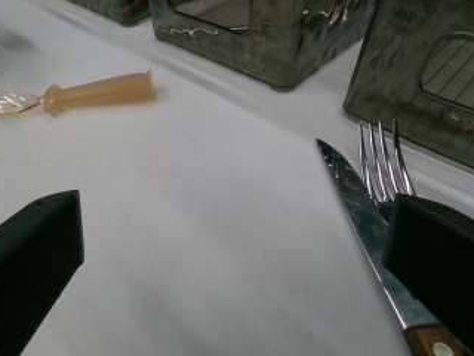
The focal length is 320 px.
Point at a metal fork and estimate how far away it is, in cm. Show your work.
Position in the image: (384, 174)
Edge pixels: (361, 176), (404, 164)
Apparent span = √((404 - 361)² + (176 - 164)²) = 45 px
True span ≈ 2.4 cm
Distance = focal length · true span / apparent span = 320 · 2.4 / 45 = 17.1 cm
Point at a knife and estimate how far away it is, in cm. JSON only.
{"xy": [430, 338], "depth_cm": 11.1}
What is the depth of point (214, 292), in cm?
13.5
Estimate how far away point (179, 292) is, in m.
0.137
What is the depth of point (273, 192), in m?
0.168
